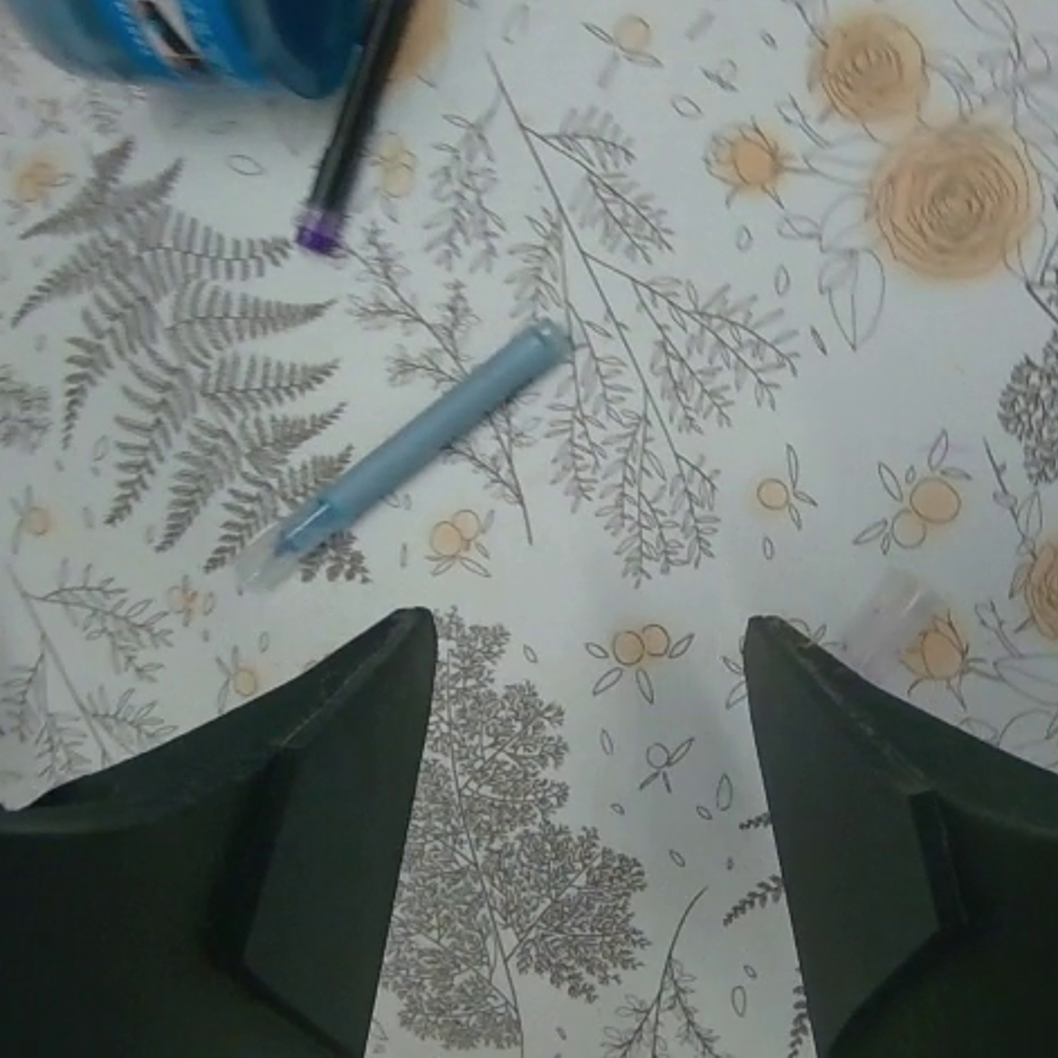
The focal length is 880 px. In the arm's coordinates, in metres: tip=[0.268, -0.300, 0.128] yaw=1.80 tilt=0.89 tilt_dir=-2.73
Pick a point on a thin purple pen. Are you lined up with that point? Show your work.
Thin purple pen: at (322, 225)
Going straight down, the gripper lands at: (667, 589)
Gap right in the picture ≈ -0.100 m
Gap up in the picture ≈ 0.103 m
Picture right, in the arm's axes = (cos(yaw), sin(yaw)) = (cos(1.80), sin(1.80)) = (-0.227, 0.974)
Picture up, in the arm's axes = (-sin(yaw), cos(yaw)) = (-0.974, -0.227)
Move = gap right * picture right + gap up * picture up = -0.100 * (-0.227, 0.974) + 0.103 * (-0.974, -0.227) = (-0.078, -0.121) m
New position = tip + move = (0.268, -0.300) + (-0.078, -0.121) = (0.190, -0.421) m
Length of the move = sqrt((-0.078)^2 + (-0.121)^2) = 0.144 m
Lined up (within 0.02 m)? 0.144 >= 0.02, so no
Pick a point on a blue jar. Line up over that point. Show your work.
Blue jar: at (257, 34)
Going straight down, the gripper lands at: (667, 589)
Gap right in the picture ≈ -0.095 m
Gap up in the picture ≈ 0.136 m
Picture right, in the arm's axes = (cos(yaw), sin(yaw)) = (cos(1.80), sin(1.80)) = (-0.227, 0.974)
Picture up, in the arm's axes = (-sin(yaw), cos(yaw)) = (-0.974, -0.227)
Move = gap right * picture right + gap up * picture up = -0.095 * (-0.227, 0.974) + 0.136 * (-0.974, -0.227) = (-0.111, -0.123) m
New position = tip + move = (0.268, -0.300) + (-0.111, -0.123) = (0.157, -0.423) m
Length of the move = sqrt((-0.111)^2 + (-0.123)^2) = 0.166 m
Already lined up (within 0.02 m)? 0.166 >= 0.02, so no
